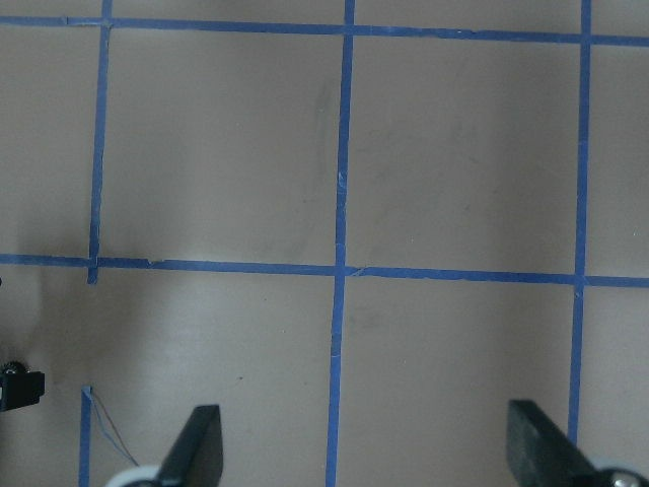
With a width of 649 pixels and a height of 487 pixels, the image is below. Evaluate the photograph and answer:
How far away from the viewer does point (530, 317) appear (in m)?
0.470

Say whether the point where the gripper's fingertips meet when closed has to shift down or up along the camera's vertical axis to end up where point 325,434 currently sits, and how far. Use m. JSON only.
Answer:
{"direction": "down", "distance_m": 0.133}

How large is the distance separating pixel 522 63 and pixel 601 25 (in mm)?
89

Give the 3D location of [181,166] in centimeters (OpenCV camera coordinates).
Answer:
(-14.6, -7.7, 47.2)

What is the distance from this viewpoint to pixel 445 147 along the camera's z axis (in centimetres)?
47.1

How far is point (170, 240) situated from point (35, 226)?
137 mm

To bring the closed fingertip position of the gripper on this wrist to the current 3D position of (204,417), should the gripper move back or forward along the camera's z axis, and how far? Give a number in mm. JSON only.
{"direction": "back", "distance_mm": 25}

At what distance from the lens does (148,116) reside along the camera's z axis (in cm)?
47.3

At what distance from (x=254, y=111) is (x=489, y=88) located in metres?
0.236

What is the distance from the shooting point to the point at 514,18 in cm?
47.1

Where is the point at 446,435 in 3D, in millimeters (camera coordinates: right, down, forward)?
(120, 192, 470)

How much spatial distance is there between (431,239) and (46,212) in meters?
0.387

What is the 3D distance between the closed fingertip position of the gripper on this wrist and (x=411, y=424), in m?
0.342

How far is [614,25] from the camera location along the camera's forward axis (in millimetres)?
471

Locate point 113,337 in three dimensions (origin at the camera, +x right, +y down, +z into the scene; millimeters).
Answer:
(-214, 94, 472)

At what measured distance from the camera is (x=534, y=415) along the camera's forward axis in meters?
0.132

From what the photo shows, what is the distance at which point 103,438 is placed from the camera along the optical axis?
47.2 centimetres

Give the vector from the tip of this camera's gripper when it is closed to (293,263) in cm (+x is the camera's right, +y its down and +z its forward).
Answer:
(-4.5, -3.8, 31.1)

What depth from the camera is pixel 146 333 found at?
47.2 centimetres

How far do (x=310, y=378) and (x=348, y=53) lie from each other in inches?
12.91

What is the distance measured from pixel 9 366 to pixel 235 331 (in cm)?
22.6

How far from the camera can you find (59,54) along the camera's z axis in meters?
0.473
